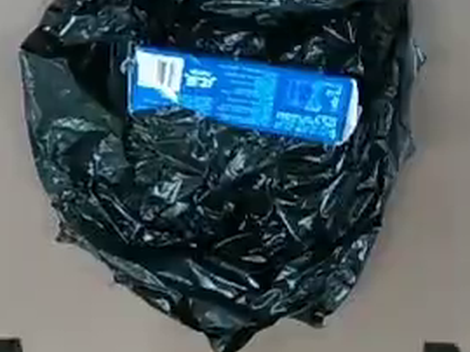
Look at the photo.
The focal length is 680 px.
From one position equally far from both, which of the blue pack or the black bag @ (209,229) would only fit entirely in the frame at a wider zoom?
The black bag

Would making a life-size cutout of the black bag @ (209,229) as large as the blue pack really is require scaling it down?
Yes

